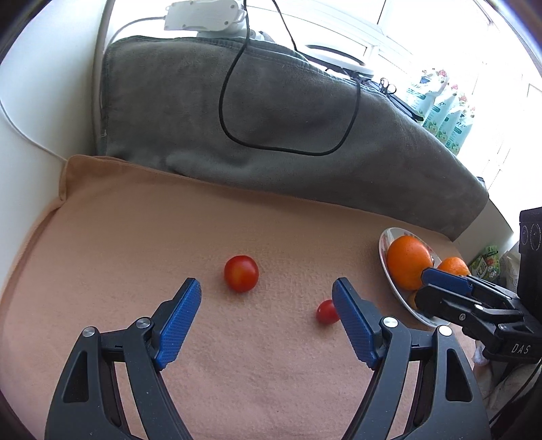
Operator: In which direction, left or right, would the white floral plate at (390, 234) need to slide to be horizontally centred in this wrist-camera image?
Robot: Left
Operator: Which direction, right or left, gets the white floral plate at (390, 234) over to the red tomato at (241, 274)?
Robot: Left
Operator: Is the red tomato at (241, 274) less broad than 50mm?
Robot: Yes
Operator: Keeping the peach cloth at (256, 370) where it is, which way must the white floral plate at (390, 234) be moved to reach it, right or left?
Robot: Left
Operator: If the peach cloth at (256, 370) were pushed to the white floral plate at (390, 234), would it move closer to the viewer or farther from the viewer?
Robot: Farther
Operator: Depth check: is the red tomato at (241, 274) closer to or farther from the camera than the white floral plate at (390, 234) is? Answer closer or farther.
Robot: Closer
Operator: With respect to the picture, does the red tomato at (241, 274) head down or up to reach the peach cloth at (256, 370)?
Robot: Down
